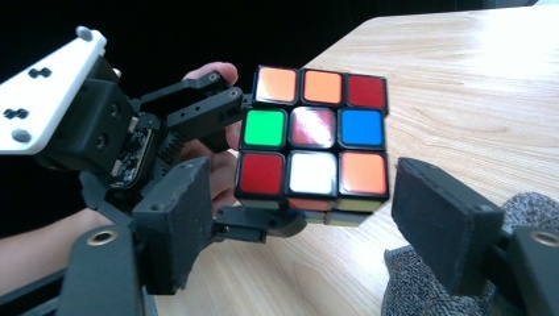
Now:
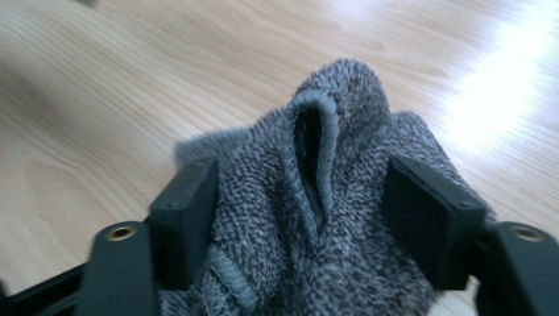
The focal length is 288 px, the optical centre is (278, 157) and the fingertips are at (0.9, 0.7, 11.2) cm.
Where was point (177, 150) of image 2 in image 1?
[385, 255]
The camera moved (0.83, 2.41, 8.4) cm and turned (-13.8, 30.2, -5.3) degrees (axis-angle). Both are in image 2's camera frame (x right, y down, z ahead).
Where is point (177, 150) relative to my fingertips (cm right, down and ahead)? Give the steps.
In image 1: (385, 255)
Lens distortion: small
With the camera's turn undone = (385, 255) rotated by (13.8, -30.2, 5.3) degrees = (221, 180)
Parallax in x = 221 − 177 = 44 px
Pixels from centre = 221 − 278 = -57 px
Depth = (focal length × move right − pixels from centre × move ahead) / parallax = (288 × 0.83 − (-57) × 8.4) / 44 = (239.04 − (-478.8)) / 44 = 717.84 / 44 = 16.3 cm
Right of the camera = (x − centre x) × depth / focal length = (177 − 278) × 16.3 / 288 = -5.7 cm
Down from the camera = (y − centre y) × depth / focal length = (150 − 157) × 16.3 / 288 = -0.4 cm
Offset = (right, down, depth) − fingertips = (-5.7, -0.4, 16.3) − (0.9, 0.7, 11.2) = (-6.6, -1.1, 5.1) cm
Is that point where the fingertips would close? no
